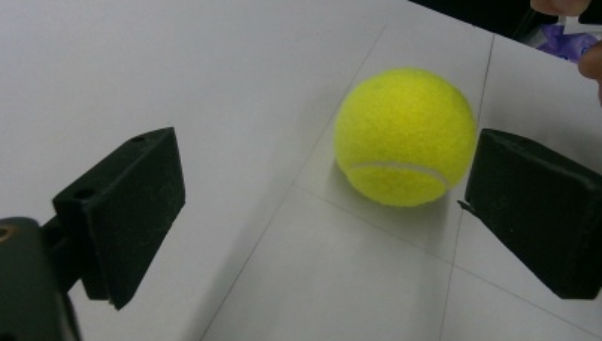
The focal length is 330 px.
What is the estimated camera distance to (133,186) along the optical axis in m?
0.071

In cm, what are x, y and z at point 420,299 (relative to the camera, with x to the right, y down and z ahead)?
(5.7, 6.1, 15.2)

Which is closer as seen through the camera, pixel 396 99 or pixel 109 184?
pixel 109 184

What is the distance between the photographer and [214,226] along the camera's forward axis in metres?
0.156

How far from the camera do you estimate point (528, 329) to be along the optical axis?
152 millimetres

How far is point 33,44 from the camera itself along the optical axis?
20.2 cm

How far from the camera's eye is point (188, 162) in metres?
0.173

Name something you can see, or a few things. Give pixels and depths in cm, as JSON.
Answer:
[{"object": "loose tennis ball", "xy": [404, 135], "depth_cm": 13.2}]

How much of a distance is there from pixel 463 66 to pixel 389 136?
182 mm

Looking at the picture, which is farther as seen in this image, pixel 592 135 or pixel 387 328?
pixel 592 135

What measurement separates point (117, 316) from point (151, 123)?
0.333ft

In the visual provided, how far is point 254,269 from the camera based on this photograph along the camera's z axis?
0.483 feet

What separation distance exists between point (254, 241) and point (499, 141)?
0.114 metres

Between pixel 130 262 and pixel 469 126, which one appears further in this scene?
pixel 469 126

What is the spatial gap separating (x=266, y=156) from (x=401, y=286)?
0.319ft

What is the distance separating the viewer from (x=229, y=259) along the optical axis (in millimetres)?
148

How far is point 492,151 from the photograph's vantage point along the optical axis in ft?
0.239

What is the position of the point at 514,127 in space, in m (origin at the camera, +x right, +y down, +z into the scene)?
(0.157, -0.031, 0.234)
